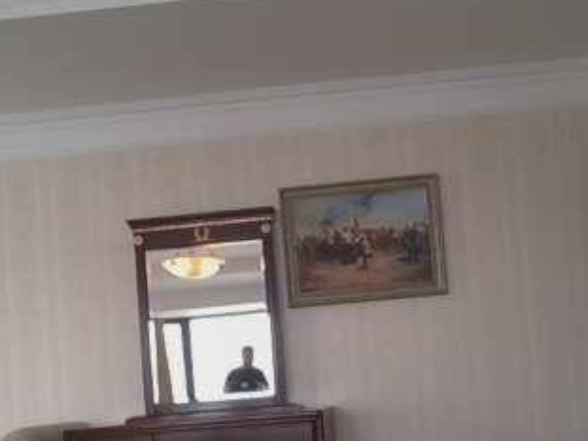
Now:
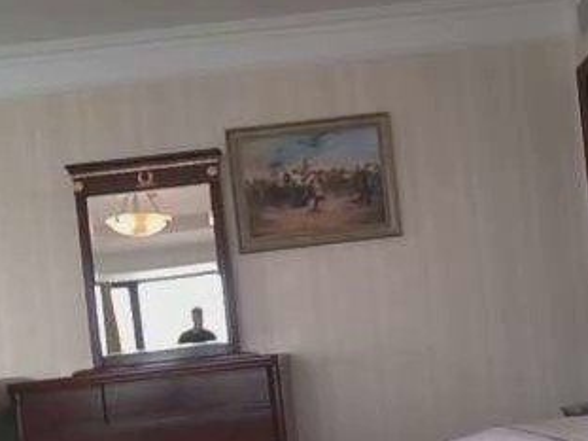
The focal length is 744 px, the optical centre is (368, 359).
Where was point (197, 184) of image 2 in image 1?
[251, 239]
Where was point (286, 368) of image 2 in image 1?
[330, 423]
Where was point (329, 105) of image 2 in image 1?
[381, 166]
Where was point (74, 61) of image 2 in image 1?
[140, 122]
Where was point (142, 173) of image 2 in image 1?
[199, 228]
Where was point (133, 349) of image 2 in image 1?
[183, 397]
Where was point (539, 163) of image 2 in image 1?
[586, 226]
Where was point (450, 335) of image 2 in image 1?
[493, 394]
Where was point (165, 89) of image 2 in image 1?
[224, 149]
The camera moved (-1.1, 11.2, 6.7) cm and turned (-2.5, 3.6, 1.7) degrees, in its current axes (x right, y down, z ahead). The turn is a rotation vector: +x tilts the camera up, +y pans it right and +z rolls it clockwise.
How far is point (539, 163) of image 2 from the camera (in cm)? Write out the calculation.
Same point in image 1: (586, 226)
Lens distortion: small
Without the rotation = (586, 226) rotated by (2.5, -3.6, -1.7) degrees = (533, 189)
Shift in y = 189 - 163 = 26 px
Pixels from centre = 189 - 359 = -170 px
Depth = (focal length * move down - pixels from centre * move ahead) / shift = (744 * 11.2 - (-170) * 6.7) / 26 = (8332.8 - (-1139)) / 26 = 9471.8 / 26 = 364.3 cm
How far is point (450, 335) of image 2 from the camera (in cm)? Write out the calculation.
Same point in image 1: (493, 394)
Lens distortion: small
Without the rotation = (493, 394) rotated by (2.5, -3.6, -1.7) degrees = (446, 358)
Shift in y = 358 - 335 = 23 px
Pixels from centre = 358 - 359 = -1 px
Depth = (focal length * move down - pixels from centre * move ahead) / shift = (744 * 11.2 - (-1) * 6.7) / 23 = (8332.8 - (-6.7)) / 23 = 8339.5 / 23 = 362.6 cm
